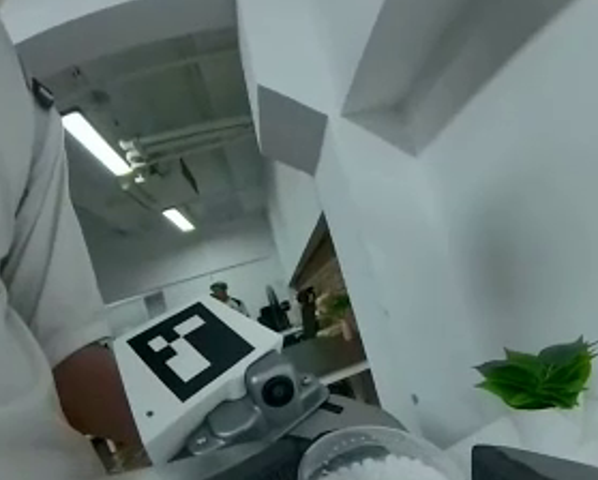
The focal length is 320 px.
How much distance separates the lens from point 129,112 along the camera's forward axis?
3062mm

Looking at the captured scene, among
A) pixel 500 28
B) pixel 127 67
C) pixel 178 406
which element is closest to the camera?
pixel 178 406

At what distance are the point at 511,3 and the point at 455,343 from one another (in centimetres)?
72.8

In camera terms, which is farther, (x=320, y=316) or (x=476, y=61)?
(x=320, y=316)

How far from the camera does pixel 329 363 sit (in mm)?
1613

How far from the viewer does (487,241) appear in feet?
1.90

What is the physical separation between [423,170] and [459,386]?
57.1cm

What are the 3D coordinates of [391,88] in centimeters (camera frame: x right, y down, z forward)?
(20.8, -37.5, 75.0)

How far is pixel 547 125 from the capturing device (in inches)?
15.11

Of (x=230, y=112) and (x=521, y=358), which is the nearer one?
(x=521, y=358)

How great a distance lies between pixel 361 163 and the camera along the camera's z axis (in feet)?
2.67

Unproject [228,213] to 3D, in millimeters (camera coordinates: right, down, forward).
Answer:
(-1157, -444, 5465)

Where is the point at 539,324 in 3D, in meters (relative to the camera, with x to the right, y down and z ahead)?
(0.423, 0.143, 0.459)

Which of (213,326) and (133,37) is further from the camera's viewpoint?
(133,37)

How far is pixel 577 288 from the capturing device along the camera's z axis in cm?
36.7

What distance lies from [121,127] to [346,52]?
3243 mm

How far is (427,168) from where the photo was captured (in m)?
0.77

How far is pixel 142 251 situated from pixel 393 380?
18.372ft

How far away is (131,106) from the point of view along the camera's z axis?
117.72 inches

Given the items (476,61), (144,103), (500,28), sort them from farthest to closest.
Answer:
(144,103)
(476,61)
(500,28)

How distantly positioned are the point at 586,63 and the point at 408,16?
327 mm

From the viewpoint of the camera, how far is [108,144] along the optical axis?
2.97m

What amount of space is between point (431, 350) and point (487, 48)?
0.67m
